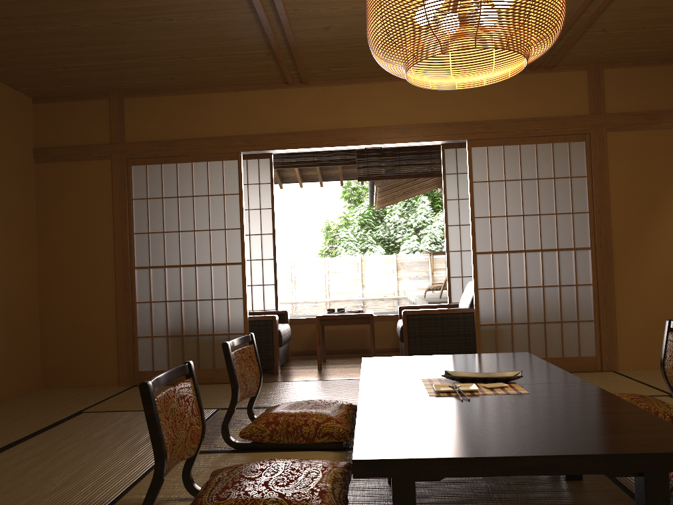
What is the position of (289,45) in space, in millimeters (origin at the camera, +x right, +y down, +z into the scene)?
(-332, -1462, 4197)

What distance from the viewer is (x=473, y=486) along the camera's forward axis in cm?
233

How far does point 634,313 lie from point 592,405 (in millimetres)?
3038

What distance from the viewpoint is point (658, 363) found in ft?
15.5

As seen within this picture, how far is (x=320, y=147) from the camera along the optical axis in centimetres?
495

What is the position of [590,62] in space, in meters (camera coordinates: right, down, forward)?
(2.06, -1.54, 4.82)

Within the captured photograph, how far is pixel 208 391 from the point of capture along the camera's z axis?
458 centimetres

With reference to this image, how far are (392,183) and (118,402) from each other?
556cm

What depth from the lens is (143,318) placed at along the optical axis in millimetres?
8495

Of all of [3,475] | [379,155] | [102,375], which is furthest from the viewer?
[379,155]

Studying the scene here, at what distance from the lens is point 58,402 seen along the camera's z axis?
14.3 ft

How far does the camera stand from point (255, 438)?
292 centimetres

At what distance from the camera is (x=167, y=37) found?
3.97 m

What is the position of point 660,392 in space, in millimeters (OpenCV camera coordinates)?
(2138, 928, 3886)

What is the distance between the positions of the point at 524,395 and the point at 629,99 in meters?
3.50

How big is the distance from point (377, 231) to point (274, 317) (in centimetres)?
1197

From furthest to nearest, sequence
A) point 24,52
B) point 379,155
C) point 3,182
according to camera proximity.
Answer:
point 379,155 > point 3,182 > point 24,52

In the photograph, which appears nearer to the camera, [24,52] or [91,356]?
[24,52]

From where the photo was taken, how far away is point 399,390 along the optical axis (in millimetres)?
2519

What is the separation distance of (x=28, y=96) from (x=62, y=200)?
1.15m

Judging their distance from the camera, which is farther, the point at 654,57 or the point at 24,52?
the point at 654,57

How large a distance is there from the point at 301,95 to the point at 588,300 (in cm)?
529

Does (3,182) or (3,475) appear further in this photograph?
(3,182)
